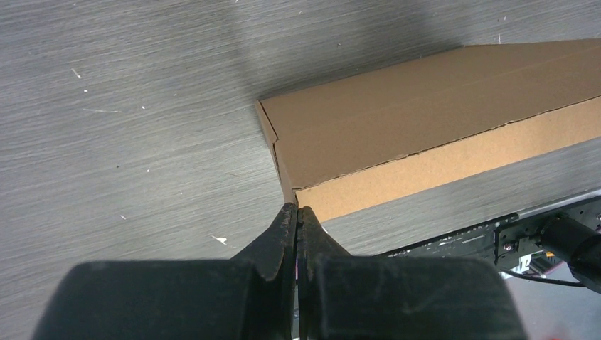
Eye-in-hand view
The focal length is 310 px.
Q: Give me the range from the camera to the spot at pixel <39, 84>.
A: From the viewpoint of this photo, the spot at pixel <39, 84> is 30.4 cm away.
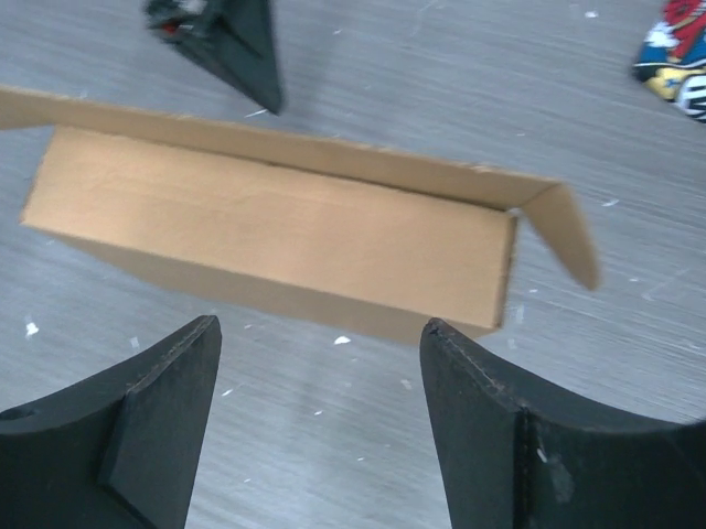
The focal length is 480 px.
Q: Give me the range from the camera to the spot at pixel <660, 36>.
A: From the viewpoint of this photo, the spot at pixel <660, 36> is 48.3 cm away.
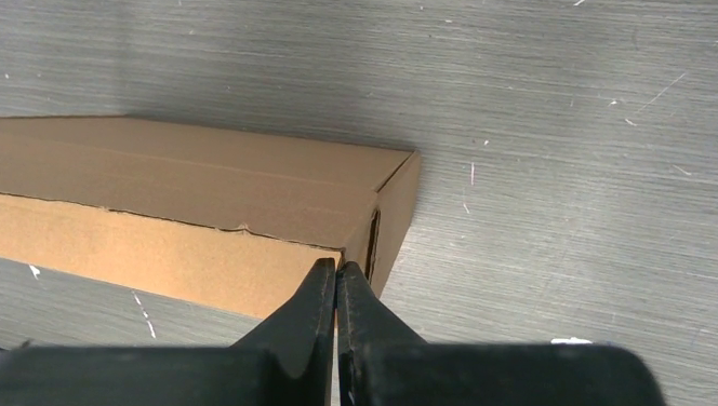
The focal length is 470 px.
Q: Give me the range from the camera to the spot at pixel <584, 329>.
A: From the viewpoint of this photo, the spot at pixel <584, 329> is 35.6 cm away.
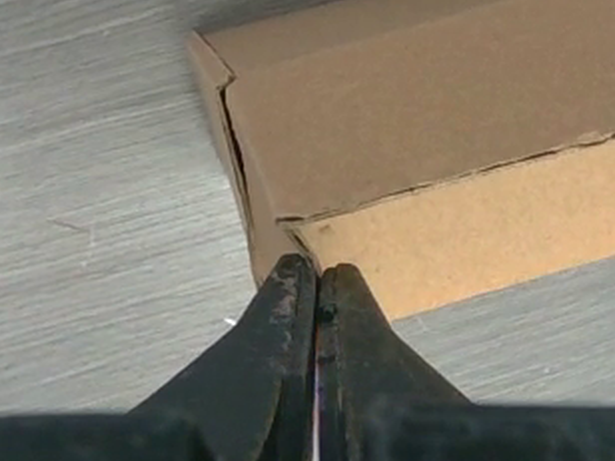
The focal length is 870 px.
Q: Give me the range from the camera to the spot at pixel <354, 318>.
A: From the viewpoint of this photo, the spot at pixel <354, 318> is 11.1 cm away.
